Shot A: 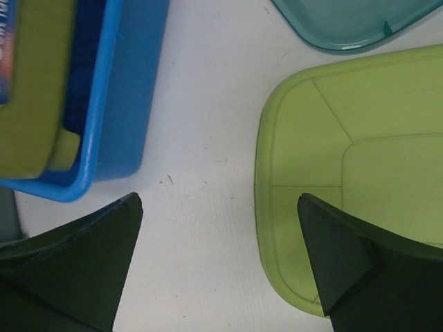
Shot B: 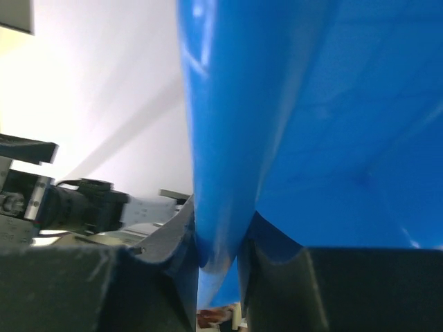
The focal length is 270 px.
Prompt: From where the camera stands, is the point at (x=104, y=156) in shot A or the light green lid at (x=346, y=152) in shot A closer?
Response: The light green lid at (x=346, y=152) in shot A

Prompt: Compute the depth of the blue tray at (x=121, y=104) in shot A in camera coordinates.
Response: Roughly 31.8cm

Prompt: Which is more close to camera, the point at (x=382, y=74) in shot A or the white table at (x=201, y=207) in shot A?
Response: The point at (x=382, y=74) in shot A

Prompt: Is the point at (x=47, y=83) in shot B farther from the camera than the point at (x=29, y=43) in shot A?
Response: Yes

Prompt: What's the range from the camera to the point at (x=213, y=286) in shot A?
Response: Roughly 35.7cm

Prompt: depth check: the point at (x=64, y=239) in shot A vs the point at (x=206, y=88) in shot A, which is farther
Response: The point at (x=206, y=88) in shot A

